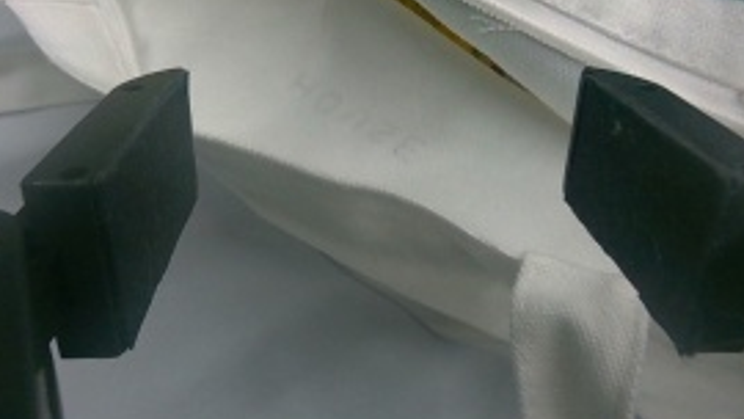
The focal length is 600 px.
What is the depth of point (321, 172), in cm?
18.9
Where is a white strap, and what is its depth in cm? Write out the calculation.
Location: (577, 315)
Edges: (512, 352), (641, 362)
Size in pixels = sqrt((641 - 512)**2 + (362 - 352)**2) = 129 px
True size ~ 1.9 cm
Distance from the camera = focal length * true size / size in pixels = 600 * 1.9 / 129 = 8.8 cm
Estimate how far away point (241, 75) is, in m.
0.207
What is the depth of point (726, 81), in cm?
13.6
